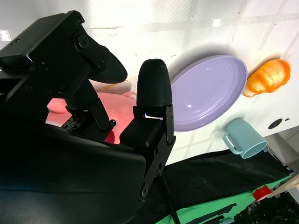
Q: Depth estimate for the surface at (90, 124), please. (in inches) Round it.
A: Close to 5 inches.
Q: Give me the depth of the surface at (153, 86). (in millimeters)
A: The camera is 128 millimeters from the surface at (153, 86).
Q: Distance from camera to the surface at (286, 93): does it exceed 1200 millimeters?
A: no
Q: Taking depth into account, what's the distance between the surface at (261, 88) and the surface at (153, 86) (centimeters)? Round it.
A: 37 centimeters
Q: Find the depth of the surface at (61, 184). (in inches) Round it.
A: I'd estimate 2 inches.
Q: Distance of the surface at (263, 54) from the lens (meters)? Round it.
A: That's 0.38 meters.
